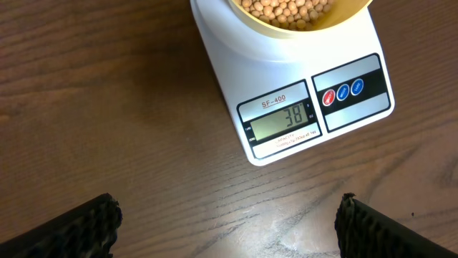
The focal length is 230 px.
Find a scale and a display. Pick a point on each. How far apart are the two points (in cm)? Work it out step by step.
Scale: pixel (305, 86), depth ≈ 21.0 cm
Display: pixel (287, 118), depth ≈ 21.2 cm
Gap in the image plane ≈ 3.3 cm
Depth gap = 21.2 - 21.0 = 0.2 cm
Total distance = √(gap in the image plane² + depth gap²) = √(3.3² + 0.2²) = 3.3 cm
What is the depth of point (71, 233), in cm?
7.1
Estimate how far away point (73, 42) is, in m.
0.22
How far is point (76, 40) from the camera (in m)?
0.22
